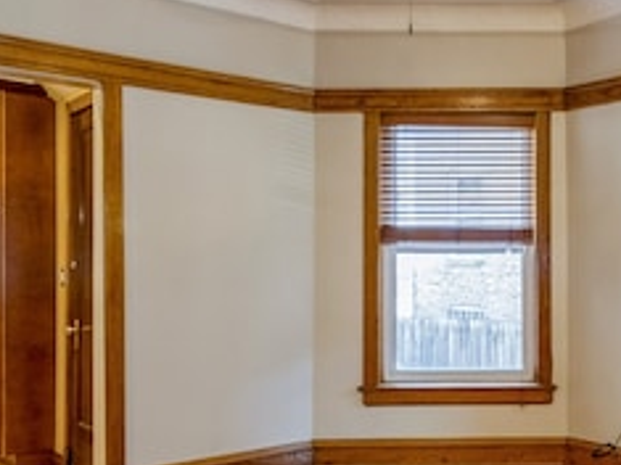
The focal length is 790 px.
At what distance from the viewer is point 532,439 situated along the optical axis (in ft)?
15.9

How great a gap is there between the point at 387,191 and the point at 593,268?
4.67ft

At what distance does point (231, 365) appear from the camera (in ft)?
16.4

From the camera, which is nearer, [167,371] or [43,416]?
[167,371]

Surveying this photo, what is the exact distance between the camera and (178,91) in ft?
16.3

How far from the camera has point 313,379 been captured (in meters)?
5.25

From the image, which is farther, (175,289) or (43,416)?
(43,416)

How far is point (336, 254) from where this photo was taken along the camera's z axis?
5.25 m

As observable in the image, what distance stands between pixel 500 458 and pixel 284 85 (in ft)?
9.01

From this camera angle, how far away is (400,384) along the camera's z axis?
513 cm

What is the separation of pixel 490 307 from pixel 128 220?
220cm

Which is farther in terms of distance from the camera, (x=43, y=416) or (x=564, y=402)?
(x=43, y=416)

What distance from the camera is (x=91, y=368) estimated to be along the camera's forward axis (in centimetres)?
522

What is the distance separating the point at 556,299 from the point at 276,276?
178cm

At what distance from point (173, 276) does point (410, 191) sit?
1536mm

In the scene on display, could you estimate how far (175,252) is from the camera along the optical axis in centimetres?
488

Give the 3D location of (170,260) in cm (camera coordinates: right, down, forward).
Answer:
(-75, 17, 486)

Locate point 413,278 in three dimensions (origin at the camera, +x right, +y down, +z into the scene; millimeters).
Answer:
(686, 307, 5182)

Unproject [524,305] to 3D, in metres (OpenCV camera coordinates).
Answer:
(1.38, 0.47, 4.96)

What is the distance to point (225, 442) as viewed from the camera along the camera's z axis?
195 inches

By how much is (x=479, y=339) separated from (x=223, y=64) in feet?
7.56
